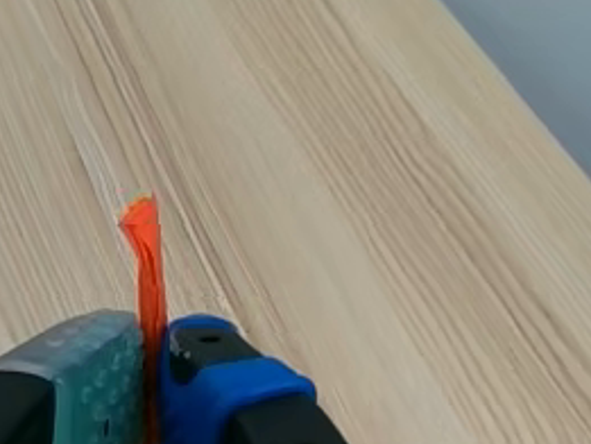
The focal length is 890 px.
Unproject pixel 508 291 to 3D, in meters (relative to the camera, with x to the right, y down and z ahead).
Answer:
(0.099, 0.033, 0.421)

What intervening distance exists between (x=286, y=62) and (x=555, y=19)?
0.303 metres

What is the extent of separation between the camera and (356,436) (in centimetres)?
34.6

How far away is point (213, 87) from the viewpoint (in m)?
0.475

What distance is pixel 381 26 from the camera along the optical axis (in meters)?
0.549

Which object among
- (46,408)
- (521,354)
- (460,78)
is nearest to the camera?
(46,408)

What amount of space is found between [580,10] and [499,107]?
230mm

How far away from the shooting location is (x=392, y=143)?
0.476 metres

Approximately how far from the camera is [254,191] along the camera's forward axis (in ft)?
1.405

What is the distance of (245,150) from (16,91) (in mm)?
116

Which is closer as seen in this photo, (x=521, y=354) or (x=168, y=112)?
(x=521, y=354)

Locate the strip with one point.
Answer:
(150, 277)

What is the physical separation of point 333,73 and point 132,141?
131mm

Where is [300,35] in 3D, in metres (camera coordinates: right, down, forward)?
(0.002, -0.105, 0.524)

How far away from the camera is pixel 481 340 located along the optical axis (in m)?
0.395

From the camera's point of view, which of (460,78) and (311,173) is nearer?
(311,173)

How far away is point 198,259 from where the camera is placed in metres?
0.390

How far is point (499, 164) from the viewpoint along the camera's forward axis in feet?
1.587
